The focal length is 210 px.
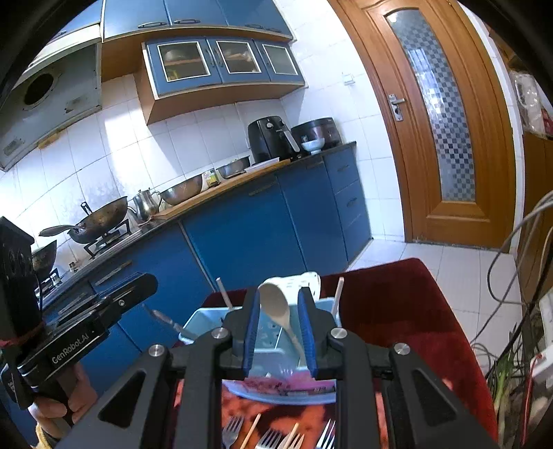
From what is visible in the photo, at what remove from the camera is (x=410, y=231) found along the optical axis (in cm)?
134.4

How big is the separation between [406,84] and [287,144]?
0.870 m

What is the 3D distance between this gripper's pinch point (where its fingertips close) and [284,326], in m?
0.116

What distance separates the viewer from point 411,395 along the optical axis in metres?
0.042

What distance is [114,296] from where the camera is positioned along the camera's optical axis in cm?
12.2

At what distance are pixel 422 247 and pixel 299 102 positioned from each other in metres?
1.456

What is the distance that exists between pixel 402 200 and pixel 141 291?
1539mm

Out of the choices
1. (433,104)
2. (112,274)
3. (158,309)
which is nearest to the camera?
(112,274)

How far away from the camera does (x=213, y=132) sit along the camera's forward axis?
120.1 centimetres

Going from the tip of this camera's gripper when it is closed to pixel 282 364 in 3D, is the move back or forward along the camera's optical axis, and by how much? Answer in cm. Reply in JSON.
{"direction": "forward", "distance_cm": 5.3}

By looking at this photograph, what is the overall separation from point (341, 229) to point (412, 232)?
586 mm

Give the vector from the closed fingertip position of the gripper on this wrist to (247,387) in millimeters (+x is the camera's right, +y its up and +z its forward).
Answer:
(-41, -157, 100)

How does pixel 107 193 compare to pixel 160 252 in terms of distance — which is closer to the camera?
pixel 160 252

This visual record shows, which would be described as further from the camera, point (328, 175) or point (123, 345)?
point (328, 175)

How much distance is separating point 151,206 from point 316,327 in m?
1.070

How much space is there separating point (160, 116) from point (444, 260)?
192.6 centimetres

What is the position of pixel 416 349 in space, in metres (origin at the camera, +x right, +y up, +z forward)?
(0.204, -0.161, 0.230)

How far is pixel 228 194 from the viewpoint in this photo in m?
0.770

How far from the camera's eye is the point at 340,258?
132.4cm

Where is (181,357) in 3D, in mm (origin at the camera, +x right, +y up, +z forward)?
(-38, -46, 68)

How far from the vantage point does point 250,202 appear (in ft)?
2.755

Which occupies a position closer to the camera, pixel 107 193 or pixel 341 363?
pixel 341 363

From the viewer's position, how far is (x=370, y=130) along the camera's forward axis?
1200mm

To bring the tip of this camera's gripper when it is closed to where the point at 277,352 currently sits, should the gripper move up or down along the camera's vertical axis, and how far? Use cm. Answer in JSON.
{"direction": "down", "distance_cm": 6.6}

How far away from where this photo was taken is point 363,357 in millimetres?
62

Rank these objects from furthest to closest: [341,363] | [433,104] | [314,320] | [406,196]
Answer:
[406,196] > [433,104] > [314,320] > [341,363]

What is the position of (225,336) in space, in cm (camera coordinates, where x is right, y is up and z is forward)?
(-2.0, -3.8, 7.5)
